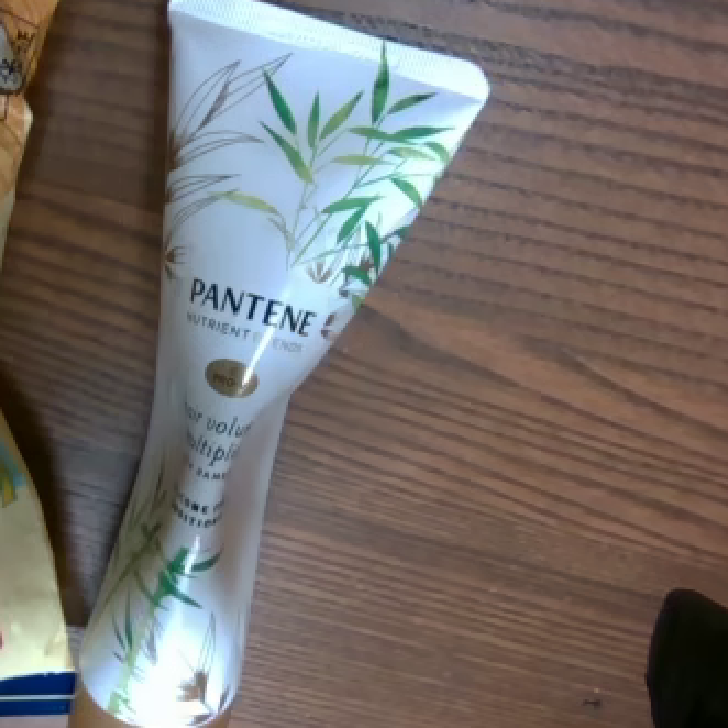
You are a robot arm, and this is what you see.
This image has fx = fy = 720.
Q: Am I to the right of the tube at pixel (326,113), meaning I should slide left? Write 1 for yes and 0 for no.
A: 0
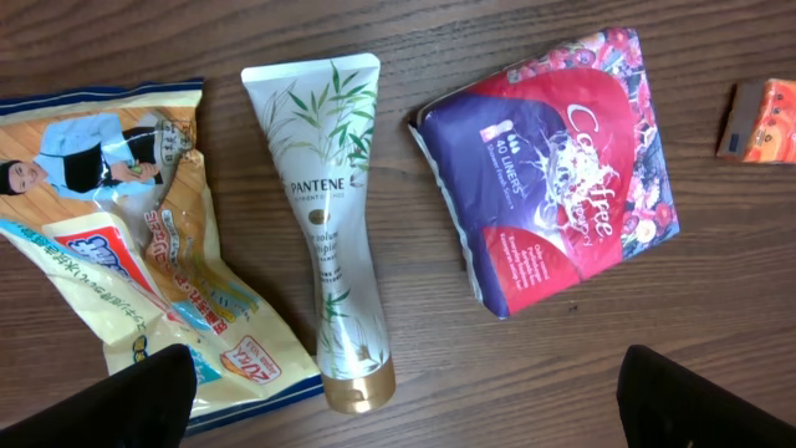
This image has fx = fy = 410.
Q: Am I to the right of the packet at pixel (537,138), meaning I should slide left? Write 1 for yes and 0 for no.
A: 0
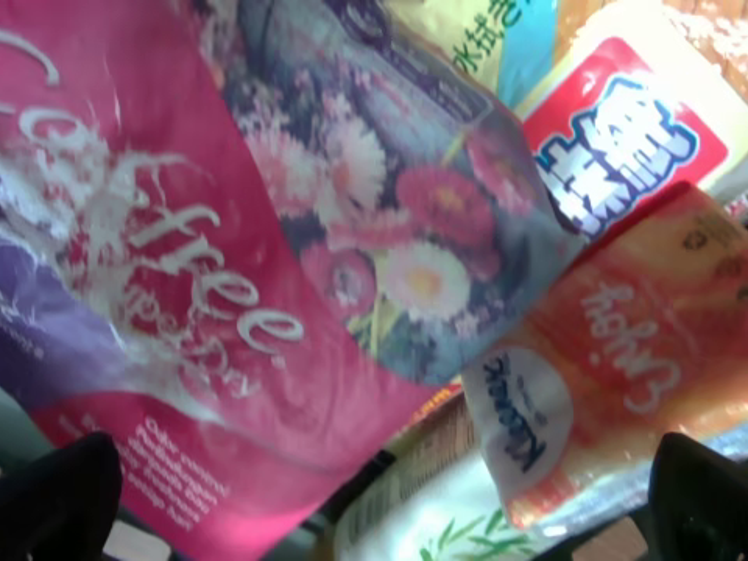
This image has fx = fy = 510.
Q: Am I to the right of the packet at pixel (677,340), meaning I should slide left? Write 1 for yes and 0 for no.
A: 0
